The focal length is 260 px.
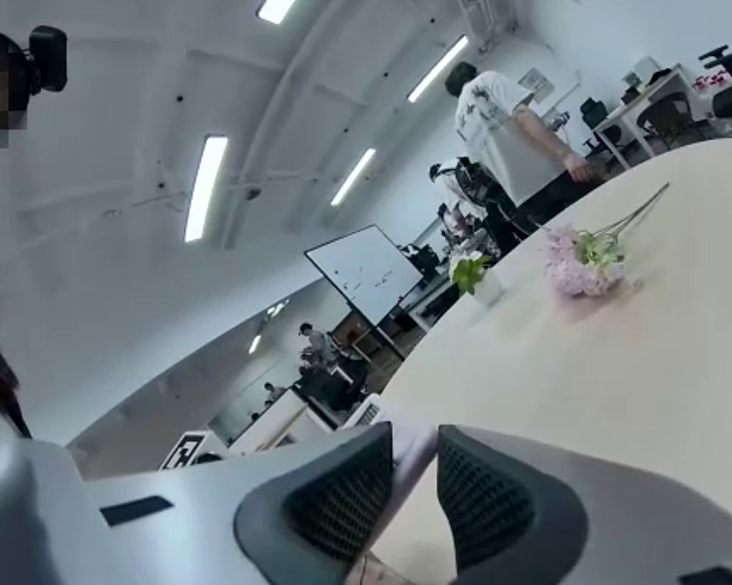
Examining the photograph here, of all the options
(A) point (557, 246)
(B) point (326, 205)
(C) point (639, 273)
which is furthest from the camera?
(B) point (326, 205)

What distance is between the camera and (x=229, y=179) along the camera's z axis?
3.44 meters

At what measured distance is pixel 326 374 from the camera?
11.939 feet

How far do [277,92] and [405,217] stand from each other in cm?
375.0

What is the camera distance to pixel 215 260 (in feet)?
14.04

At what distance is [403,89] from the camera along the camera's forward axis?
12.964ft

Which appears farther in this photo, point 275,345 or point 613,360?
point 275,345

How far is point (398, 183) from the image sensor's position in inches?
219.45

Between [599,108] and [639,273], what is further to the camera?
[599,108]

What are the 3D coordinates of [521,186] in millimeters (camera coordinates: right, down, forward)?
(763, -545, 1096)

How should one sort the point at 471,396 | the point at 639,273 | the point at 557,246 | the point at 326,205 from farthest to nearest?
the point at 326,205, the point at 471,396, the point at 557,246, the point at 639,273

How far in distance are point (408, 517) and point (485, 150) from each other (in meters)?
1.49

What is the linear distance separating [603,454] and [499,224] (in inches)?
79.30

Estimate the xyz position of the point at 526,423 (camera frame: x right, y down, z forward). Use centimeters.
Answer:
(16.3, 13.9, 21.8)

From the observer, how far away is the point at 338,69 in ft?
9.78

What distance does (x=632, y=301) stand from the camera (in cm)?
19.8

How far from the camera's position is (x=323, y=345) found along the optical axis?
506.3 cm

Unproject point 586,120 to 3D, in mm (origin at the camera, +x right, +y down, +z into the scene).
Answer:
(3584, -3015, 2916)

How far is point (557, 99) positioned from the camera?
319.8 cm

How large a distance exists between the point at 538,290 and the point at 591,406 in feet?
1.10

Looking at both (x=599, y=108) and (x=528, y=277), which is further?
(x=599, y=108)

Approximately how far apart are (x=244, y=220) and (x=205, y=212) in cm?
182.7

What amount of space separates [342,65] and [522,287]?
4035 millimetres
